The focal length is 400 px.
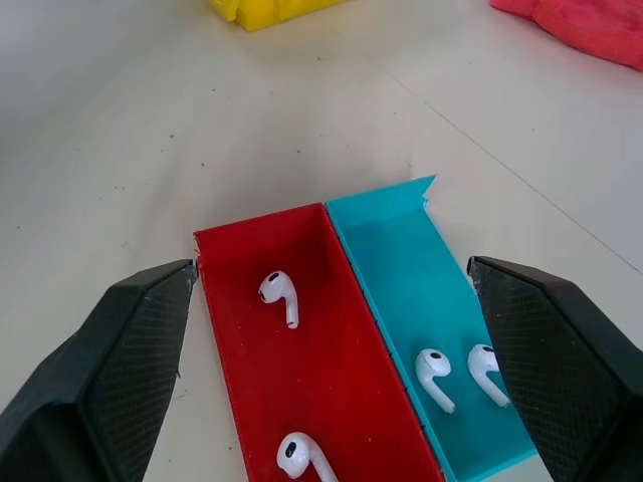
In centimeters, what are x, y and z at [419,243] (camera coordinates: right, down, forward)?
(6.6, 0.2, 24.8)

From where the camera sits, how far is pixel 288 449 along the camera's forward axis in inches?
6.84

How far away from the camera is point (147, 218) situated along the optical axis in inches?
10.32

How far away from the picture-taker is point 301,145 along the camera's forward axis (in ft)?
1.000

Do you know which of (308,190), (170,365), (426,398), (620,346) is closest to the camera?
(620,346)

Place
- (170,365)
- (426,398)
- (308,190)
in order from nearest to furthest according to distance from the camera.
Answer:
1. (170,365)
2. (426,398)
3. (308,190)

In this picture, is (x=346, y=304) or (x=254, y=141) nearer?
(x=346, y=304)

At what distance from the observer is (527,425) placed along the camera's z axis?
0.078 m

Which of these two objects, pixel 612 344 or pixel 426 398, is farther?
pixel 426 398

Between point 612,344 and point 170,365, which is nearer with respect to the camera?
point 612,344

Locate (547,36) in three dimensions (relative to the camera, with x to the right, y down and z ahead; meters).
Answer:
(0.253, -0.221, 0.426)

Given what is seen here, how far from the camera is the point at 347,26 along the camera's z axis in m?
0.395

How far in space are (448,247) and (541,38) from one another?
317mm

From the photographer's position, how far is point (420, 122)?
33.3 centimetres

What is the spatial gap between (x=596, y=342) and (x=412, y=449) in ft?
0.432

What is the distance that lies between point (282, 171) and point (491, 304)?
0.709 feet

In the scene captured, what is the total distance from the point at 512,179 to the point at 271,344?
0.740 ft

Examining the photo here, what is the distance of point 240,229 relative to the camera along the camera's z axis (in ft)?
0.721

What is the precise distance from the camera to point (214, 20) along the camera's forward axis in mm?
383

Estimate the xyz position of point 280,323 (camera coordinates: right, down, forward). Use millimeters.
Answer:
(-18, 45, 216)

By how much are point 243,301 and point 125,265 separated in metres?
0.081

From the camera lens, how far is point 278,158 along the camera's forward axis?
0.296 metres

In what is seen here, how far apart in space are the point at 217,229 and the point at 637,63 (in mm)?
454
